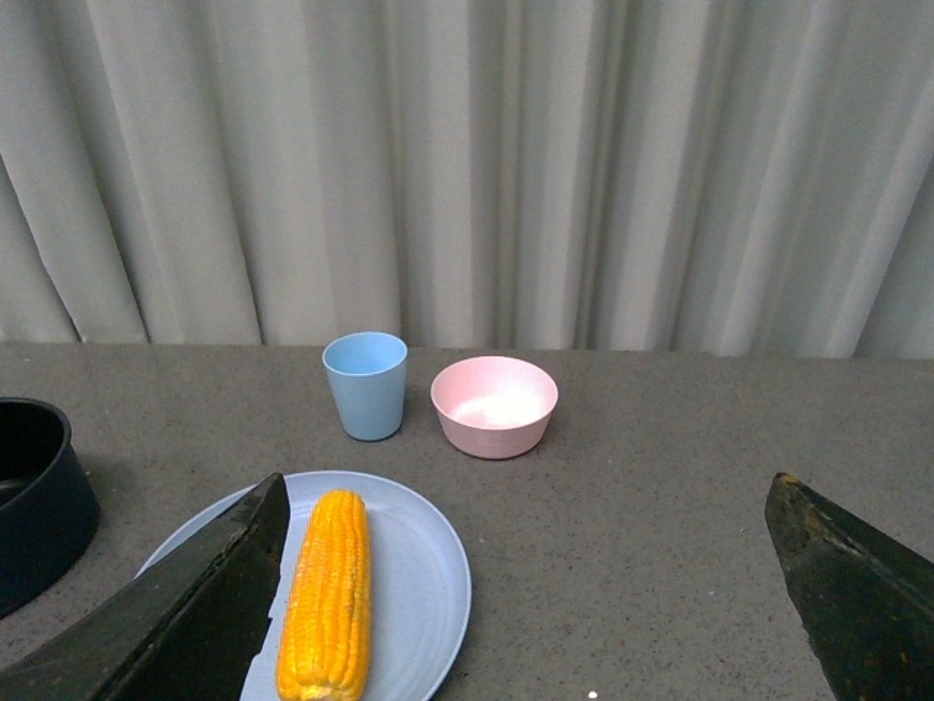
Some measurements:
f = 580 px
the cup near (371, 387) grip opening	65 mm.
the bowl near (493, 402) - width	113 mm.
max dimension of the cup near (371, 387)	106 mm.
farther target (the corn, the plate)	The plate.
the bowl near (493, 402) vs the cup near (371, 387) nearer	The cup.
